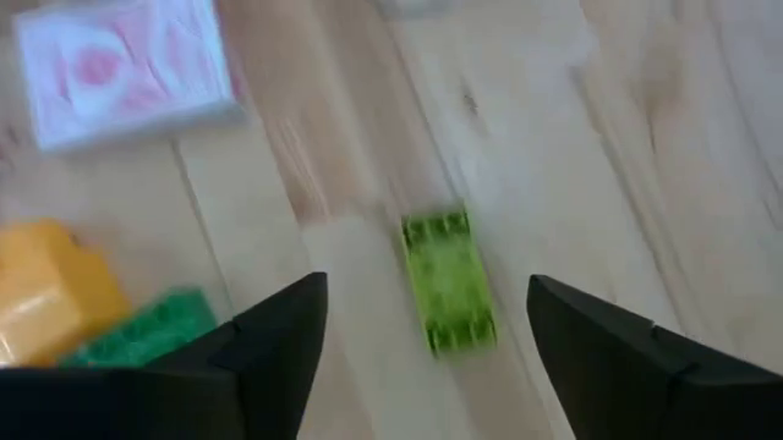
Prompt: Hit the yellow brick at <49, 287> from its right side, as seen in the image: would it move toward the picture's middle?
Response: no

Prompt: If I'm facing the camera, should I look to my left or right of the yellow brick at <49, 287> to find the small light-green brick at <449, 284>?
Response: left

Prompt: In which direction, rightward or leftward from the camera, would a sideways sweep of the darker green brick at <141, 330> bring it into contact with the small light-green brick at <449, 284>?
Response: rightward

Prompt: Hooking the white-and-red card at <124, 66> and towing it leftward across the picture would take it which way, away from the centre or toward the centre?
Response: away from the centre

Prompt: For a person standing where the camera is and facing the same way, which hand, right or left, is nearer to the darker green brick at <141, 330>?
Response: left

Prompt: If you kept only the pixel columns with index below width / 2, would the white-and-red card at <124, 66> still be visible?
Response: yes

